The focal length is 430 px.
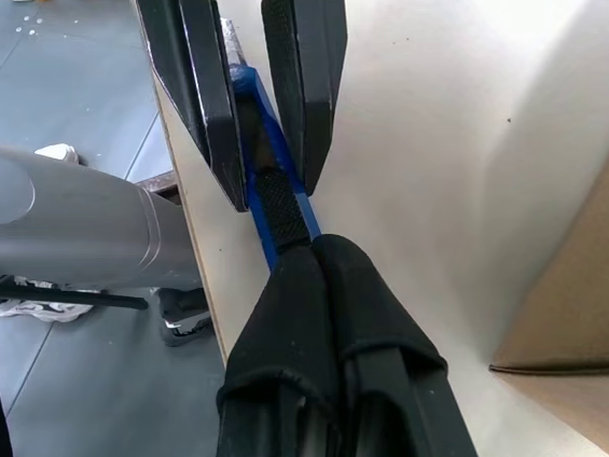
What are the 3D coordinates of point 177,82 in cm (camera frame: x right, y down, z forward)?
(-2.7, -3.1, 8.8)

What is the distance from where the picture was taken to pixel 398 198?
12.5 cm

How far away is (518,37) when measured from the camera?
0.145m

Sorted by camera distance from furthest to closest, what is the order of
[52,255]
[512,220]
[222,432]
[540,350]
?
[52,255] → [512,220] → [540,350] → [222,432]

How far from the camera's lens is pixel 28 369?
795 mm

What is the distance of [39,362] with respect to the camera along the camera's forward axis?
797 millimetres

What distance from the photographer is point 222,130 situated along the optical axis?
0.308ft

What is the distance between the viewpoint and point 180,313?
0.601 metres

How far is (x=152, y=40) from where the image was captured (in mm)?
85

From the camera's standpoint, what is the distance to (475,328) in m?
0.110

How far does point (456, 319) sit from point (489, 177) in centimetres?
4.5

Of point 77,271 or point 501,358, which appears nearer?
point 501,358

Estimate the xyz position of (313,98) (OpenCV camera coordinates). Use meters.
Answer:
(0.002, -0.030, 0.096)

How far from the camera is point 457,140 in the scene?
13.2cm

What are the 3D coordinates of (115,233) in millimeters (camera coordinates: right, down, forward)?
(-149, 3, 329)

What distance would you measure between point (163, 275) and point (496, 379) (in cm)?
35.3

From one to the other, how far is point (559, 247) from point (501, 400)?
4.4 cm

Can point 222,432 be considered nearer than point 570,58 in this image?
Yes

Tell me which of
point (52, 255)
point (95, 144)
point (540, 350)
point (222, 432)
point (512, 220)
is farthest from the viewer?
point (95, 144)

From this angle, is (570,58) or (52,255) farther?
(52,255)

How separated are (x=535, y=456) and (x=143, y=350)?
0.802m

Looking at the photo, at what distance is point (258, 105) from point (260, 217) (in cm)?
3.7
